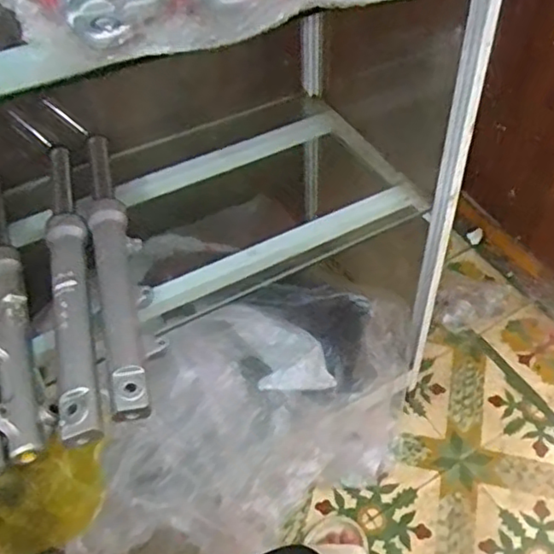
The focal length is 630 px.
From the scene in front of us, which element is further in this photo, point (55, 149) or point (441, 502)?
point (441, 502)

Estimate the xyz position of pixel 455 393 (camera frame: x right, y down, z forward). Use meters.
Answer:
(0.355, 0.230, 1.252)

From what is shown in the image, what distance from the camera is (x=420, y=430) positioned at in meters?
1.196

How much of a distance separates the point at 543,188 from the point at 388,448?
0.593m

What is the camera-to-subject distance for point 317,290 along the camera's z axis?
3.426ft

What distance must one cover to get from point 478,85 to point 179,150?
524 millimetres

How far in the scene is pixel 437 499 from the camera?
1.111 m

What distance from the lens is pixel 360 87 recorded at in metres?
1.105

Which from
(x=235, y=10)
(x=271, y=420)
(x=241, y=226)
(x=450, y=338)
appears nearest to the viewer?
(x=235, y=10)

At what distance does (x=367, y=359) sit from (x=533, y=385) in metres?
0.426

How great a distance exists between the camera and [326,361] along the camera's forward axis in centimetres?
105.8

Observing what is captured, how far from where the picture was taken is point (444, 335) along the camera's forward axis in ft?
4.370

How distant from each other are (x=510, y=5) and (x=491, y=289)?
0.566 metres

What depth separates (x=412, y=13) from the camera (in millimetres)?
1022

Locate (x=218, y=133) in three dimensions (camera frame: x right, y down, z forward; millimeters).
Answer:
(-99, -246, 1079)

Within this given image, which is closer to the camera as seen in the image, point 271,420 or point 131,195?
point 131,195

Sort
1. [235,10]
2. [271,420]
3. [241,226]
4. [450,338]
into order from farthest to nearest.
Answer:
1. [450,338]
2. [241,226]
3. [271,420]
4. [235,10]

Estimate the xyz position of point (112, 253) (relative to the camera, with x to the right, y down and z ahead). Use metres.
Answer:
(-0.209, -0.031, 0.820)

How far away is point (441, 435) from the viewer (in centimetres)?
119.5

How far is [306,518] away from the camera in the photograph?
111.2cm

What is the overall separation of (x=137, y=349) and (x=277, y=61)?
0.542m

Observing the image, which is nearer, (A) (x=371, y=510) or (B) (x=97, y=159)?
(B) (x=97, y=159)

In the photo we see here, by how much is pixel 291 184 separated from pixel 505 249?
580 millimetres
